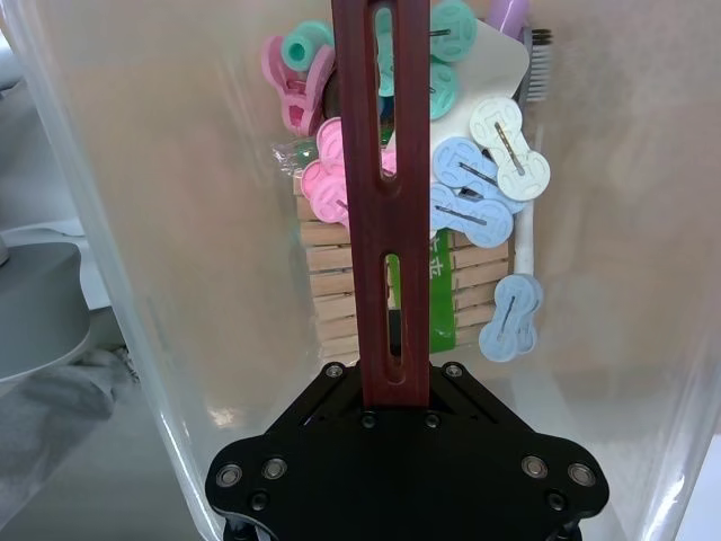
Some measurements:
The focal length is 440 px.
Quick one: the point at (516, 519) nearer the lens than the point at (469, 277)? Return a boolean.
True

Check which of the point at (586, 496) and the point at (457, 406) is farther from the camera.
Between the point at (586, 496) and the point at (457, 406), the more distant from the lens is the point at (457, 406).

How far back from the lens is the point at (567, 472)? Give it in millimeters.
The camera sees the point at (567, 472) at a depth of 107 millimeters.

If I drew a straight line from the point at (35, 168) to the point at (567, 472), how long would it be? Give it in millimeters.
The Euclidean distance from the point at (35, 168) to the point at (567, 472) measures 524 millimeters.

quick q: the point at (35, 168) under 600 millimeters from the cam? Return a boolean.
True

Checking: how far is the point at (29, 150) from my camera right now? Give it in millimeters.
The point at (29, 150) lies at roughly 434 millimeters from the camera.

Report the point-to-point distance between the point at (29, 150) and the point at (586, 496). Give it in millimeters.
The Euclidean distance from the point at (29, 150) to the point at (586, 496) measures 532 millimeters.

